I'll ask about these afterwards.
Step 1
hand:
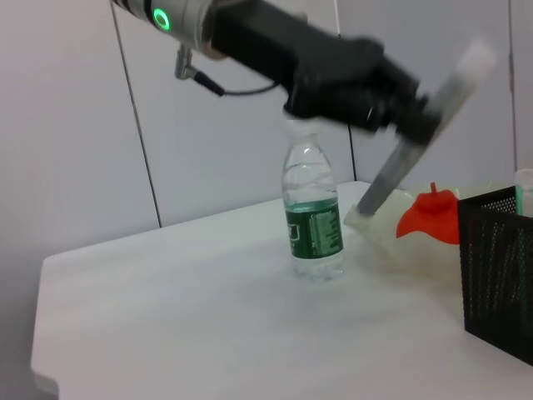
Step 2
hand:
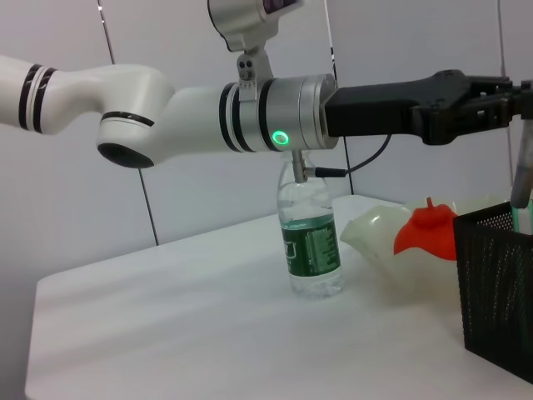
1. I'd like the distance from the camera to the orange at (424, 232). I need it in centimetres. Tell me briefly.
Its depth is about 54.5 centimetres.
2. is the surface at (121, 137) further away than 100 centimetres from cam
No
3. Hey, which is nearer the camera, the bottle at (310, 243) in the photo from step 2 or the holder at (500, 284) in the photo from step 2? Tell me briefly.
The holder, I think.
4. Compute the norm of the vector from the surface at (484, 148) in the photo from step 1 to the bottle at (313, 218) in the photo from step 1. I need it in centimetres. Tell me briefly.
I get 30.2 centimetres.
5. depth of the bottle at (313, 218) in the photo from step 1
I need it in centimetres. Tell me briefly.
53.6 centimetres.
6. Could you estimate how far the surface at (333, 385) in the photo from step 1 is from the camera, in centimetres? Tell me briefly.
It's about 37.2 centimetres away.
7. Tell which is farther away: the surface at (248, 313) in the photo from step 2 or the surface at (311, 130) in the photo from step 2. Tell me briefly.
The surface at (248, 313) in the photo from step 2 lies farther out.
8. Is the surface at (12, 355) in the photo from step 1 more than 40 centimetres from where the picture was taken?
Yes
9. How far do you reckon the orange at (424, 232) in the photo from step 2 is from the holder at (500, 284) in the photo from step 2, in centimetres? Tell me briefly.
That's roughly 19.1 centimetres.
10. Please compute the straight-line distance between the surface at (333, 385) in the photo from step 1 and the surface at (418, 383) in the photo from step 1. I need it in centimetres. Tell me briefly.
About 6.1 centimetres apart.
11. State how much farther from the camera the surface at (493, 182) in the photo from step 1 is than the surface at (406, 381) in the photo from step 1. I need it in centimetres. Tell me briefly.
The surface at (493, 182) in the photo from step 1 is 26.6 centimetres farther back.
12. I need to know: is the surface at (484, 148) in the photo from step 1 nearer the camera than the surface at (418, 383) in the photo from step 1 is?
No
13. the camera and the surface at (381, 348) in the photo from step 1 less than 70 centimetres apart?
Yes
